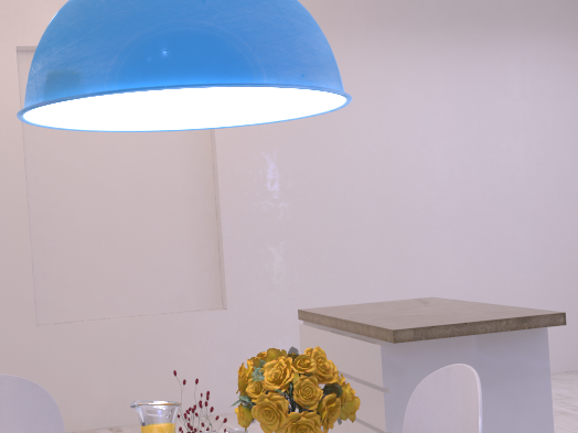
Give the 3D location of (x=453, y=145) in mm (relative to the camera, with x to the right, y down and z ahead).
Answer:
(1193, -510, 7054)

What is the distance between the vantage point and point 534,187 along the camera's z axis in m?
7.22

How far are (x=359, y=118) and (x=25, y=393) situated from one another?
4.34 meters

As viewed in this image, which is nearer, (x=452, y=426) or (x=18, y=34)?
(x=452, y=426)

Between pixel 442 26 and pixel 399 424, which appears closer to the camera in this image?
pixel 399 424

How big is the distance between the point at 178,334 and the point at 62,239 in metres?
0.98

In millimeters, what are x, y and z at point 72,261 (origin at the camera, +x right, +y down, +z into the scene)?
(-1418, 298, 6456)

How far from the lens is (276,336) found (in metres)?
6.66

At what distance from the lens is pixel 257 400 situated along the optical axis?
180cm

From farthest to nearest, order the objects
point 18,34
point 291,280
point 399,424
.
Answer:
1. point 291,280
2. point 18,34
3. point 399,424

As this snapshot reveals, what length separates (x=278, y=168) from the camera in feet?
22.0

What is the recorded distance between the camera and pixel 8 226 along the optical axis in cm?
623

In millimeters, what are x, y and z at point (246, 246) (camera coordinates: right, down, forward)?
(-286, 202, 6624)

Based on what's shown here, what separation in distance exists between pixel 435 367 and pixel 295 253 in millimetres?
3350

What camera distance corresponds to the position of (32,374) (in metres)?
6.23

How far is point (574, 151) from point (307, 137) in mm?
2095

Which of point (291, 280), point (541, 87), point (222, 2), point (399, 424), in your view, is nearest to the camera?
point (222, 2)

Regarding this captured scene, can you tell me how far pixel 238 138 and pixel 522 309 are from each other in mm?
3347

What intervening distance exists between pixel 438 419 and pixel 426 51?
493cm

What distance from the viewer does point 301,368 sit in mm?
1793

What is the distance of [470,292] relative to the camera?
7051 millimetres

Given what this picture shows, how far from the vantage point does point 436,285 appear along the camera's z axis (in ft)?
22.9

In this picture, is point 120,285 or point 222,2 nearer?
point 222,2
